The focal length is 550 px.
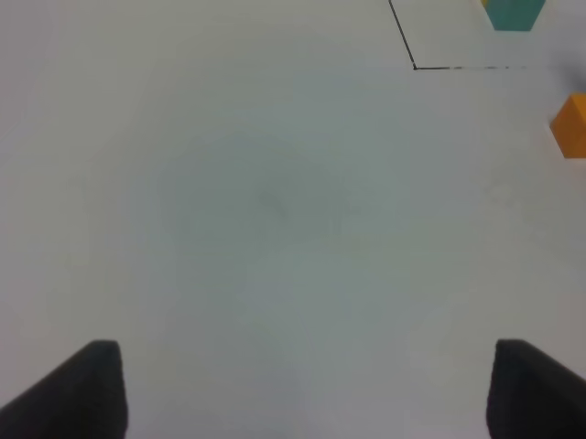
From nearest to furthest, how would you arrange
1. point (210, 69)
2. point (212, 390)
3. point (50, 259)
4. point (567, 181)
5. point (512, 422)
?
point (512, 422) < point (212, 390) < point (50, 259) < point (567, 181) < point (210, 69)

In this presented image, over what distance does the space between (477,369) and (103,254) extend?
10.50 inches

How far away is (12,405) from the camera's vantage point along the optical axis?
0.301ft

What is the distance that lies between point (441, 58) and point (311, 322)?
316mm

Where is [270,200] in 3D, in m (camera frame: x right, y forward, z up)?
(-0.021, 0.433, 0.017)

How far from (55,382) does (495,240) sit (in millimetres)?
386

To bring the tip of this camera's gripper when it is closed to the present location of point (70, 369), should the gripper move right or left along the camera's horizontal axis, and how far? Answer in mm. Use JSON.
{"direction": "left", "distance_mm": 45}

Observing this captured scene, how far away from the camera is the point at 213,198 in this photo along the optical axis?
429 millimetres

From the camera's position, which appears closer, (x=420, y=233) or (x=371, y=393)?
(x=371, y=393)

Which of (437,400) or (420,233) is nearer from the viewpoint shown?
(437,400)

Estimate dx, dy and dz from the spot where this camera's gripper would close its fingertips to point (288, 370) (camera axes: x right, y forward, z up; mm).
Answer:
(-9, 232, -65)

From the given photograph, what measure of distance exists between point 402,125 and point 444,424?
0.844ft

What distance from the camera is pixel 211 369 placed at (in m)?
0.352

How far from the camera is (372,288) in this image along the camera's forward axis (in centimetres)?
39.6

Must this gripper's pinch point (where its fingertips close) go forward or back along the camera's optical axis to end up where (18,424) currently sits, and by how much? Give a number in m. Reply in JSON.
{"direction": "back", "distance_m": 0.038}

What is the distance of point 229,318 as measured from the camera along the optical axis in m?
0.373

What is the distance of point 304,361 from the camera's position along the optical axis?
361mm

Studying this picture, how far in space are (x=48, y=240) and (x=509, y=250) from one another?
1.112 feet

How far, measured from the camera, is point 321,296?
38.8 centimetres

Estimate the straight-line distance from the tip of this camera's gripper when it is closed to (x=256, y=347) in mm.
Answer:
246

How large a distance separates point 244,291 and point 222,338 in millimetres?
37

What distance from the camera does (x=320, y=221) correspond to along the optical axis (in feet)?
1.396

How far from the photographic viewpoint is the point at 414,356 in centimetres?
37.0

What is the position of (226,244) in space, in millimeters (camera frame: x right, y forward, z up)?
(-52, 406, -16)

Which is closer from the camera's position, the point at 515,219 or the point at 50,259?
the point at 50,259

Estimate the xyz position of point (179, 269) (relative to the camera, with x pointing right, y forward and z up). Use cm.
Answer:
(-8.3, 39.0, -3.3)

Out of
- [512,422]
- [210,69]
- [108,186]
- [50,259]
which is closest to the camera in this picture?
[512,422]
